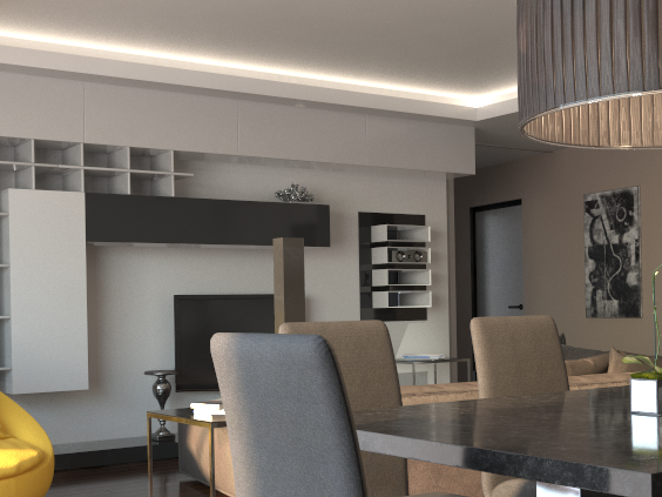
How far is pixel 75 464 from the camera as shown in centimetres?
654

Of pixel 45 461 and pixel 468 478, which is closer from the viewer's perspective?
pixel 468 478

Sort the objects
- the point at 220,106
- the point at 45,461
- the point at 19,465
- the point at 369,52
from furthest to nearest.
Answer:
the point at 220,106
the point at 369,52
the point at 45,461
the point at 19,465

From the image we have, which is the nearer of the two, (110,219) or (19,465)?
(19,465)

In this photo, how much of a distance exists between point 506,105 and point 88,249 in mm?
3421

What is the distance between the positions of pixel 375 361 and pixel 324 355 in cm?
140

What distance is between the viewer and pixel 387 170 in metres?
8.42

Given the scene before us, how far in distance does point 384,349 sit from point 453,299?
21.4 feet

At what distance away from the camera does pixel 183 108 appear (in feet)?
23.7

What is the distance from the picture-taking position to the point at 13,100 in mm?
6574

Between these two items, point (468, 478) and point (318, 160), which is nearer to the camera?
point (468, 478)

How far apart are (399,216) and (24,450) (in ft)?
15.4

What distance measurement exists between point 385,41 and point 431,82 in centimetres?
130

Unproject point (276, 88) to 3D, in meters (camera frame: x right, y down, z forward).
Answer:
(-0.38, -1.13, 7.41)

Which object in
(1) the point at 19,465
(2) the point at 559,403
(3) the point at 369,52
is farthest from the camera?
(3) the point at 369,52

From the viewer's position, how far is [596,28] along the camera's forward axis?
2.09 metres

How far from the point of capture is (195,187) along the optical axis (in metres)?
7.67

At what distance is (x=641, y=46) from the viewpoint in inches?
79.9

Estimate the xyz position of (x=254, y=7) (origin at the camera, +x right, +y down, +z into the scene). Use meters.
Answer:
(-0.43, -1.34, 5.89)

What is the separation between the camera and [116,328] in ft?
23.8

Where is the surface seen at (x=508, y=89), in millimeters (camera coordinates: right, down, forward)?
(1408, -1247, 8193)

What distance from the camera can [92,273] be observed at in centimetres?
719

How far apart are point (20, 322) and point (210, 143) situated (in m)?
1.82
